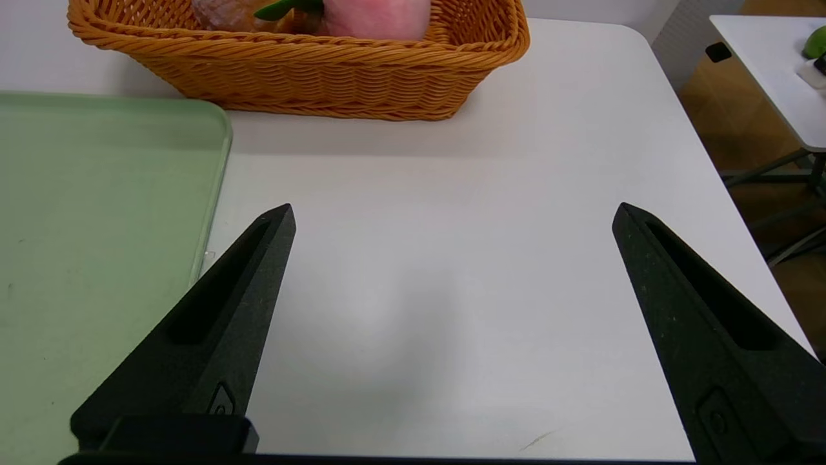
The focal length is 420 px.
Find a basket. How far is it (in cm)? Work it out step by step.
Position in the image: (259, 72)
Opposite edges: (135, 60), (516, 60)
Size in the image = 516 - 135 = 381 px
Actual size ≈ 24.9 cm
Depth = focal length · actual size / size in the image = 420 · 24.9 / 381 = 27.4 cm
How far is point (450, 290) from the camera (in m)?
0.276
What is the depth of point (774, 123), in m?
1.627
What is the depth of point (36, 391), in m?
0.217
